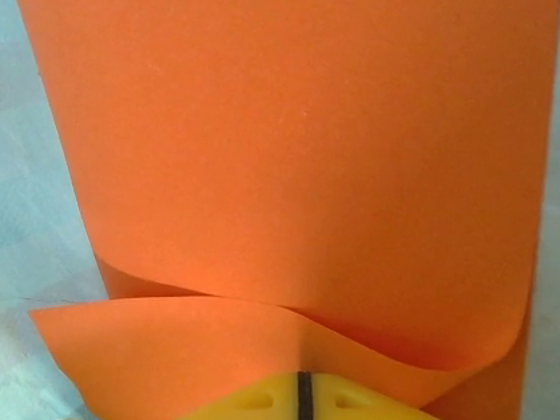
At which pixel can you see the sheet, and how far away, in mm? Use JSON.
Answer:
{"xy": [278, 123], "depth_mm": 75}

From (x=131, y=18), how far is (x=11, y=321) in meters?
0.158

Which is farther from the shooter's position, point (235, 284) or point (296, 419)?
point (235, 284)

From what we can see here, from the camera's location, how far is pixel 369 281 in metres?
0.075

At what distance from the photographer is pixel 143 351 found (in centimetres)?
11.8

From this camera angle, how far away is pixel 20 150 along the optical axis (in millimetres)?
137

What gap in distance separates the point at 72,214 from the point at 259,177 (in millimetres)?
70

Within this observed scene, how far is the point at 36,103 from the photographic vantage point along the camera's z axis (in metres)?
0.122

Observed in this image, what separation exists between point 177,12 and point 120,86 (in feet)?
0.071

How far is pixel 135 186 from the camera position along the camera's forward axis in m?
0.104

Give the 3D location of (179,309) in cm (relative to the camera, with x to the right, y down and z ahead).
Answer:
(-2.0, 2.0, 10.8)

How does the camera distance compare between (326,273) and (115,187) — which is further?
(115,187)

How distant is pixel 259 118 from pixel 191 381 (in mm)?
64

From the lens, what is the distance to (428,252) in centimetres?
6.7

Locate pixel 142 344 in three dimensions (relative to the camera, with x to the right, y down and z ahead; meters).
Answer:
(-0.030, 0.030, 0.118)

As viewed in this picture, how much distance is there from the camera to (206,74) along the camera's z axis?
0.262ft

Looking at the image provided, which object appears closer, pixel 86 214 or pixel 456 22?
pixel 456 22

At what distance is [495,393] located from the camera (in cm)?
6.9
